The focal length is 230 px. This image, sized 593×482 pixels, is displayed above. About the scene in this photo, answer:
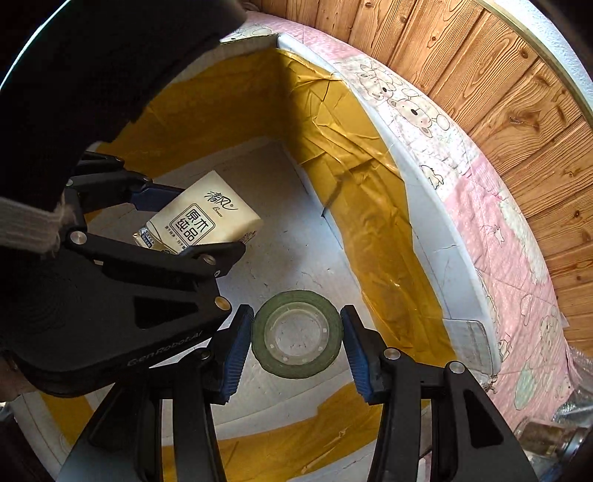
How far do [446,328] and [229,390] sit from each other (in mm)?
97

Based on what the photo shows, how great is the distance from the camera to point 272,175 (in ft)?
0.648

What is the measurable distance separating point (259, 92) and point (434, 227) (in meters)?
0.145

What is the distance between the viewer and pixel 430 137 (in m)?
0.235

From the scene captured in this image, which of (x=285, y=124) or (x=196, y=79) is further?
(x=285, y=124)

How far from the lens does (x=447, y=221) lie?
7.2cm

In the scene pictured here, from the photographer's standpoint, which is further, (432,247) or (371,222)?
(371,222)

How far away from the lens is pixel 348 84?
84 millimetres

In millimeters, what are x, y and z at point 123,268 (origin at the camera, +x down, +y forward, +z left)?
(6, 62, 60)

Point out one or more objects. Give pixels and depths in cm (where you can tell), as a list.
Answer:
- green tape roll (297, 343)
- tissue pack (202, 223): 13.2 cm
- glass bottle (549, 434)
- wooden wall (500, 85)
- pink bear-print cloth (500, 223)

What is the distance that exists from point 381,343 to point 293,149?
15.9cm

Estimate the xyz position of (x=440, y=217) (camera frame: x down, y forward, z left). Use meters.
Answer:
(-0.013, 0.074, -0.055)

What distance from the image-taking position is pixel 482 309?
6.4 cm

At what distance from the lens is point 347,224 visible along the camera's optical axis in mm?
155

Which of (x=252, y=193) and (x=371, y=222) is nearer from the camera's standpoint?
(x=371, y=222)

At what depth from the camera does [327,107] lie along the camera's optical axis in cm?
10.5

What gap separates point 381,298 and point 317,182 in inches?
3.77

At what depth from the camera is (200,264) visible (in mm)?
95
